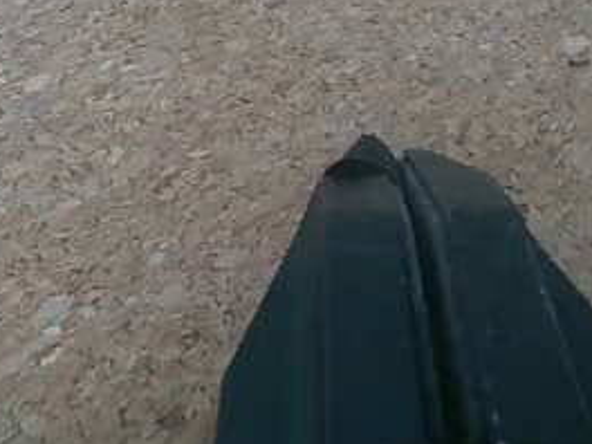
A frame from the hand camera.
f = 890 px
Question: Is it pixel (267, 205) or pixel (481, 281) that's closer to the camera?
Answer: pixel (481, 281)

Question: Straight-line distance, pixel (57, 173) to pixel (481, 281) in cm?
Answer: 6.0

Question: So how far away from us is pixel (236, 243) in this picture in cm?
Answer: 10.5

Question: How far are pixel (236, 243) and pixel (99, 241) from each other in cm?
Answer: 1.6

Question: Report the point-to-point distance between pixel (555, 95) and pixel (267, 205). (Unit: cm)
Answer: 4.2

